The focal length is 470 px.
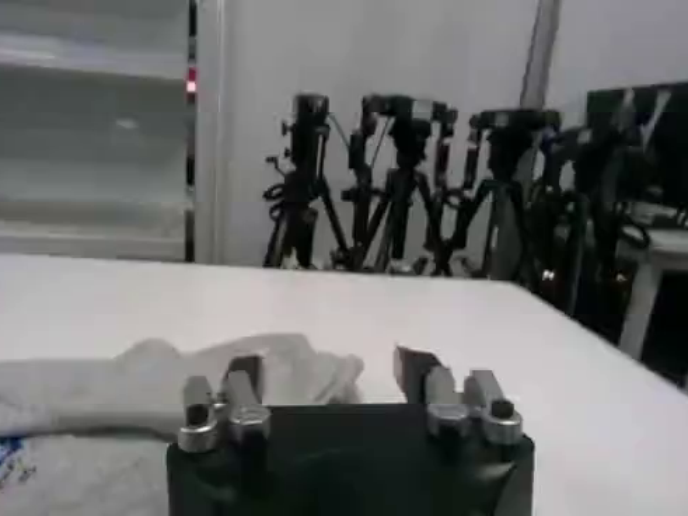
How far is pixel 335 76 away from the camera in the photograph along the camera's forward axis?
59.75 inches

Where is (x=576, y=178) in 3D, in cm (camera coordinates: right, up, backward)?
(64.6, 21.9, -132.0)

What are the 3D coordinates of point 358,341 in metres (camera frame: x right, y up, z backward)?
(0.012, -0.076, -0.421)

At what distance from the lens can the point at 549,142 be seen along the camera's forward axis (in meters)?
1.086

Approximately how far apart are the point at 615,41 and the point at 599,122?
0.303 metres

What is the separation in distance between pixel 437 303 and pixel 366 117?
0.676 meters

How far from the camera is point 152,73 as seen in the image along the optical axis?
0.924m

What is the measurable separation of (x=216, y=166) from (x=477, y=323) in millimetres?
1091

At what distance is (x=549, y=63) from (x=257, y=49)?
1.008m

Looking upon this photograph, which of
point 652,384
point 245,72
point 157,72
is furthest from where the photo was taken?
point 245,72

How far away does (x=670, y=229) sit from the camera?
1.514m

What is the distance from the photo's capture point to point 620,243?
1.239 meters

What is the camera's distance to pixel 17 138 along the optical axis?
118.0cm

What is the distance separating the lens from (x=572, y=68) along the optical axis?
1.684 meters

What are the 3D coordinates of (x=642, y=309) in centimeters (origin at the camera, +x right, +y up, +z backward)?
(80.5, -13.9, -127.7)

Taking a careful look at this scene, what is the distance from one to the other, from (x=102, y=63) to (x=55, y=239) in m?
0.362

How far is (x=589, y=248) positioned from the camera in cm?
126.0

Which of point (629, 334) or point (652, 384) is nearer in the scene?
point (652, 384)

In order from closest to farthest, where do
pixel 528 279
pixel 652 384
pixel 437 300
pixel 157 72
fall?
1. pixel 652 384
2. pixel 437 300
3. pixel 157 72
4. pixel 528 279

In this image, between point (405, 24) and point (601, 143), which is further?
point (405, 24)

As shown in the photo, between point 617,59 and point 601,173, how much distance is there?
0.674 meters

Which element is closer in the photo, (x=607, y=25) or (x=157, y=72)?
(x=157, y=72)

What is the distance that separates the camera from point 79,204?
120.5 centimetres
